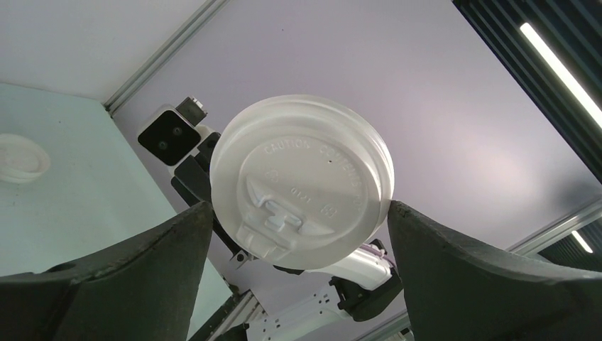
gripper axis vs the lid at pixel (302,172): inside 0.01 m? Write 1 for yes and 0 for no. 0
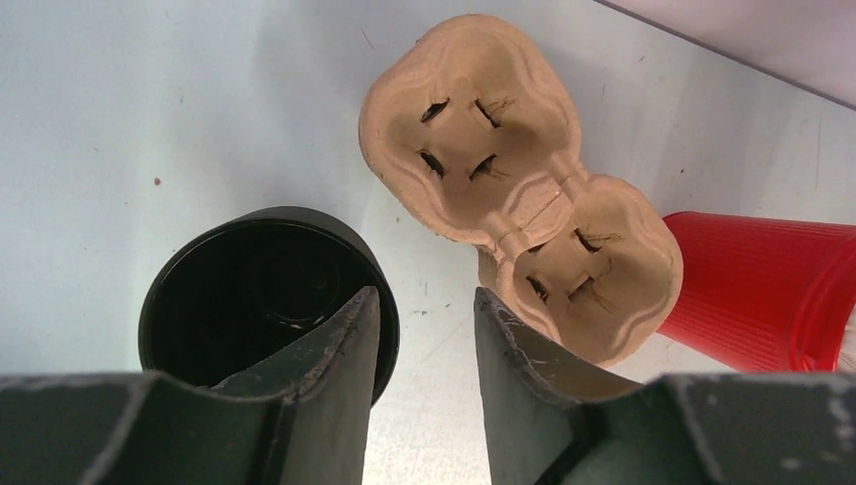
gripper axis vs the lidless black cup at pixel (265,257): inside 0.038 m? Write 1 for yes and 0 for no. 0
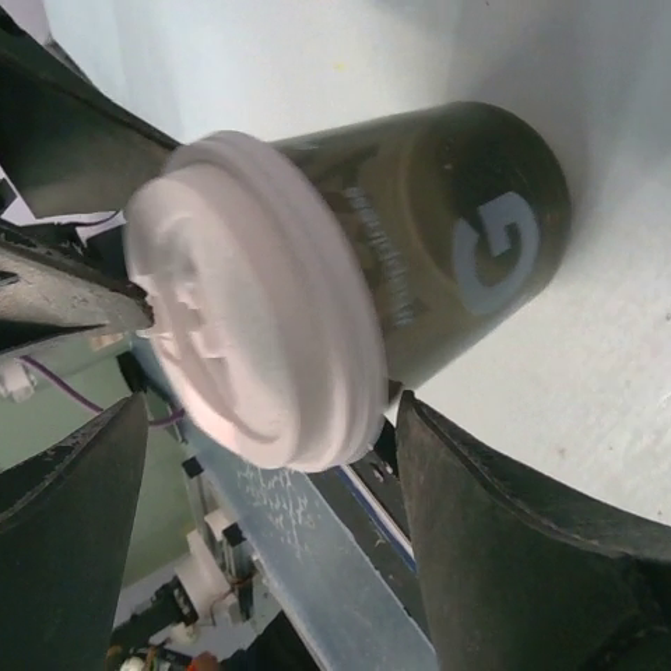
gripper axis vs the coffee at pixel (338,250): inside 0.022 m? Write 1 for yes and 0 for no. 0
